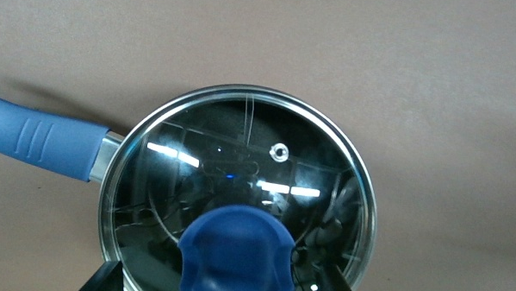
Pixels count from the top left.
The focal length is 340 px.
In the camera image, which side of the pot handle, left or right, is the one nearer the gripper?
right

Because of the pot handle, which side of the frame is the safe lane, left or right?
right

